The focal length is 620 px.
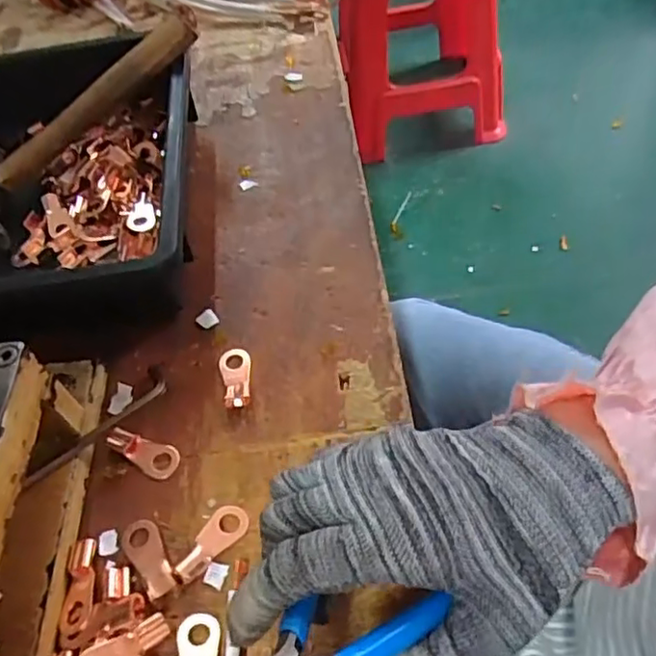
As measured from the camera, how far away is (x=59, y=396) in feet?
1.048

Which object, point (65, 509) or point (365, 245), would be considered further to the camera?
point (365, 245)

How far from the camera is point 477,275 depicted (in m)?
1.222

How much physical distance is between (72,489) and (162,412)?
2.39 inches

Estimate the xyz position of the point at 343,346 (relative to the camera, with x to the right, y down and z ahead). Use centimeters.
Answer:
(0.9, 1.1, 36.9)

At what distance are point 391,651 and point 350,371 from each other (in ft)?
0.568

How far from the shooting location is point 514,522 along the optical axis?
0.215 metres

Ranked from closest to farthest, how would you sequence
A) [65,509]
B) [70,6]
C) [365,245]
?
[65,509]
[365,245]
[70,6]

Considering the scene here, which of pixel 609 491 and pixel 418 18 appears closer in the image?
pixel 609 491

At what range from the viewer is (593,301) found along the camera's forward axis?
1.142m

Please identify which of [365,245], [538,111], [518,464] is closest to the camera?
[518,464]

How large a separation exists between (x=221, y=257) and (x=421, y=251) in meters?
0.910

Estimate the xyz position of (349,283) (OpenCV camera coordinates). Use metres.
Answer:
(0.014, -0.028, 0.396)

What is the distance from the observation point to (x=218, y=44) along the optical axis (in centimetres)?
58.2

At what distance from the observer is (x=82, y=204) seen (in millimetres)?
444

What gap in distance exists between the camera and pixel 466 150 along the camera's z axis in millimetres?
1394

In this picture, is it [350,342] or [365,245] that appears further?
[365,245]

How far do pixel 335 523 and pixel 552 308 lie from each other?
3.327 feet

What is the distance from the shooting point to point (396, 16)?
1433 mm

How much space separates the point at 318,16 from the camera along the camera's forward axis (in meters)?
0.574

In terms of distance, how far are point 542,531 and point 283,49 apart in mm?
482

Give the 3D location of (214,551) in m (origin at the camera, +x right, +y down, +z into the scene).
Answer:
(-0.055, 0.109, 0.306)

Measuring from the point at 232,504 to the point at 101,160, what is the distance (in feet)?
0.936
